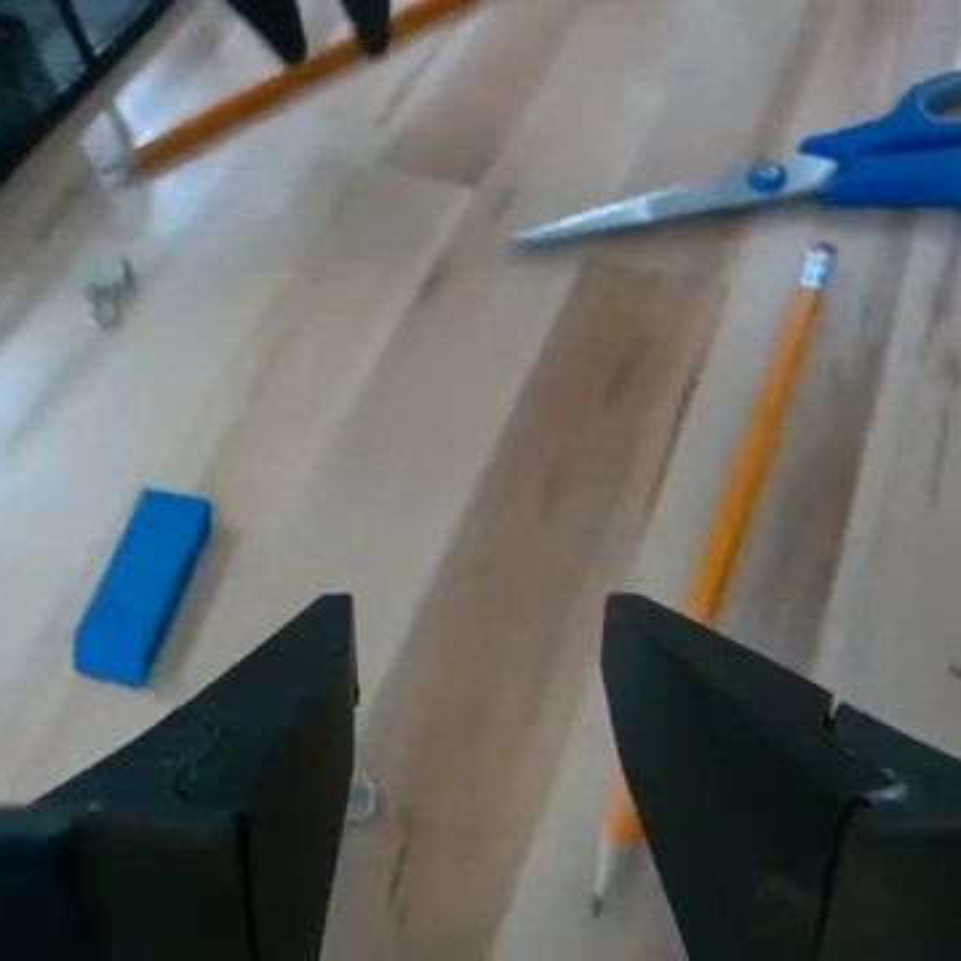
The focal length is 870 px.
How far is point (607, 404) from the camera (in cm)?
23.4
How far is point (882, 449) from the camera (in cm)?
21.7
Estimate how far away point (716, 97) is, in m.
0.296
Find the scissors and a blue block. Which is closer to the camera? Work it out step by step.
Scissors: pixel (919, 172), depth ≈ 25.2 cm
Blue block: pixel (140, 580), depth ≈ 22.0 cm
Compare the depths: 22.0 < 25.2
Closer: blue block
